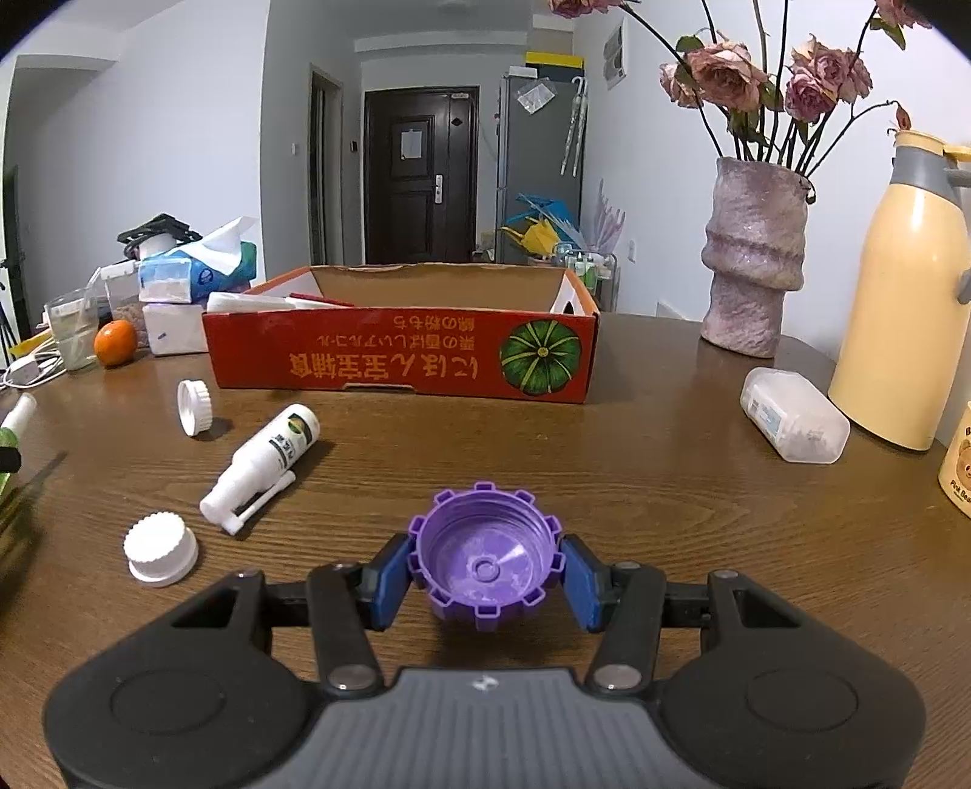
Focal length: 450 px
> A horizontal scan of the image sees the purple notched cap located at (x=484, y=556) before the vase located at (x=756, y=255). At which edge, left or right, does the scan finish?
Right
> Would it be wrong to deny that the white spray bottle located at (x=267, y=465) is to the right of the purple notched cap located at (x=484, y=556), from the camera's perspective?
No
> Towing the purple notched cap located at (x=484, y=556) and the vase located at (x=756, y=255) away from the lens together, is the purple notched cap located at (x=484, y=556) the trailing one?
Yes
> If the image were mistakenly rotated 180 degrees, which side of centre would the white spray bottle located at (x=267, y=465) land on, left or right?
Right
> Treating the picture as a map oriented with south at the top, which is further south: the white spray bottle located at (x=267, y=465) or the vase located at (x=756, y=255)?
The vase
